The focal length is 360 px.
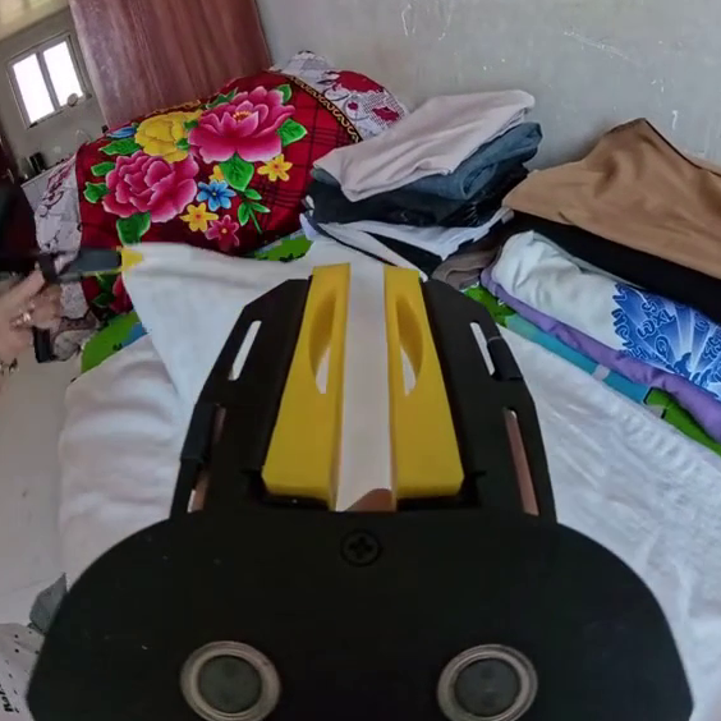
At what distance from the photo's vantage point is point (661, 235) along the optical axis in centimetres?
34.6

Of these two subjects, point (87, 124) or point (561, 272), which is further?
point (87, 124)

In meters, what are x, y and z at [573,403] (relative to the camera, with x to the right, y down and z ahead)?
(0.282, 0.069, 0.442)

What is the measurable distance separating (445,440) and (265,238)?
33.77 inches

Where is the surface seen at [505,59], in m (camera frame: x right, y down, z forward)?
(0.353, -0.687, 0.610)

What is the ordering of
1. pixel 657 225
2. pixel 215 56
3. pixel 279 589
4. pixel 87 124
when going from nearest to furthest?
pixel 279 589, pixel 657 225, pixel 215 56, pixel 87 124

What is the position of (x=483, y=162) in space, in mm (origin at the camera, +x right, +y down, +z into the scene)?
(208, -318, 515)

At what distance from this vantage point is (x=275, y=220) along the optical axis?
2.709 feet

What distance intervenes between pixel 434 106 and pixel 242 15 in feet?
3.96

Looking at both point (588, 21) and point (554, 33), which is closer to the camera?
point (588, 21)

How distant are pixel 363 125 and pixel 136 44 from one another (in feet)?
3.68

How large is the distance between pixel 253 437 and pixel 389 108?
3.563ft

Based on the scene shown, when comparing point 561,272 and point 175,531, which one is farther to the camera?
point 561,272

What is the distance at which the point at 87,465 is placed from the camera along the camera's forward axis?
515 mm

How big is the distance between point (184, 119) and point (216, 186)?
0.36 metres

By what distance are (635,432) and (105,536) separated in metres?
0.73

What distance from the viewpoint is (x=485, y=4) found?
20.98 inches

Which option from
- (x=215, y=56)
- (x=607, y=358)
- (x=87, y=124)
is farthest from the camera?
(x=87, y=124)

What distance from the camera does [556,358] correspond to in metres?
0.47

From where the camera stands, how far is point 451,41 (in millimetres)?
668

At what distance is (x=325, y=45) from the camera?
98.2 centimetres

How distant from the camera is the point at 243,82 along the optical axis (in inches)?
35.21

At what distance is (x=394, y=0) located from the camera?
0.68 metres
